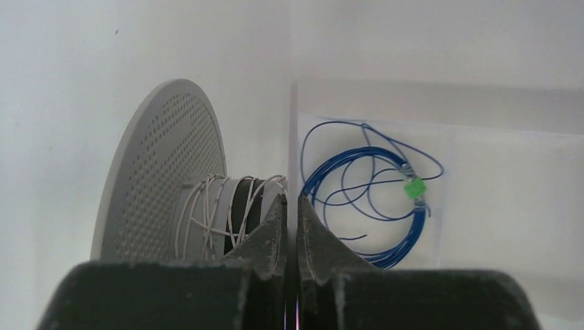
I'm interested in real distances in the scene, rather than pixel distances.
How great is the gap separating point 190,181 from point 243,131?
0.204 metres

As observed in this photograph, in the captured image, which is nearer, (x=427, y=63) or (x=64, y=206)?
(x=427, y=63)

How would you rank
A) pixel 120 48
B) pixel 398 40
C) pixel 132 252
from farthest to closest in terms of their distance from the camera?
pixel 120 48, pixel 398 40, pixel 132 252

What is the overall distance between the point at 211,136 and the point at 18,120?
42.2cm

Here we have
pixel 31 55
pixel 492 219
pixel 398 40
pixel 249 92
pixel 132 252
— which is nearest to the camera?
pixel 132 252

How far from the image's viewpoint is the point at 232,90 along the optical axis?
0.373 m

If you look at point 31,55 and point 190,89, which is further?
point 31,55

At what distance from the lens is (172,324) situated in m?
0.030

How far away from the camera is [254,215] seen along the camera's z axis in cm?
15.6

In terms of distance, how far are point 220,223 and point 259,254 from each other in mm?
79

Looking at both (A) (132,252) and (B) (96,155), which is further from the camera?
(B) (96,155)

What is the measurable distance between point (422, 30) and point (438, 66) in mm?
43

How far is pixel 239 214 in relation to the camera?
6.17 inches

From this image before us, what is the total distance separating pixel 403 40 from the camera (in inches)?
12.90

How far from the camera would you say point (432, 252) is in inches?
12.44

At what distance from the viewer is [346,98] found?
34.1cm

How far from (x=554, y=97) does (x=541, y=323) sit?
0.716 ft

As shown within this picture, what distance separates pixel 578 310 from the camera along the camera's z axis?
11.28 inches

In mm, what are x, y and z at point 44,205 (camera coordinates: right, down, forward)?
(-347, 57, 438)

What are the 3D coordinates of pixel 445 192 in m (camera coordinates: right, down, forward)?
(0.156, 0.028, 0.314)

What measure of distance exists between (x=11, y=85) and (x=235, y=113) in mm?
355

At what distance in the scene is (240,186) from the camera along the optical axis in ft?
0.549

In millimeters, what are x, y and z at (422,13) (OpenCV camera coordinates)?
(137, -159, 324)
